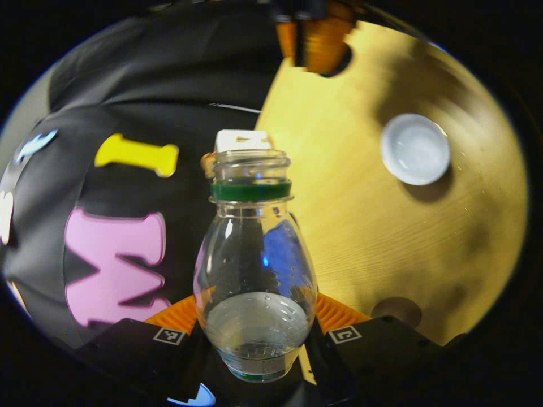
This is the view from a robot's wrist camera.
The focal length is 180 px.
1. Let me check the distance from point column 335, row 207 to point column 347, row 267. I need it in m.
roughly 0.129 m
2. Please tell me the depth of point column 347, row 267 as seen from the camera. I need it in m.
0.297 m, roughly.
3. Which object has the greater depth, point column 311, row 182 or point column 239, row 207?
Point column 311, row 182 sits farther back.
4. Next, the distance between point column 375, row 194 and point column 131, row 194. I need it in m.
~0.589 m
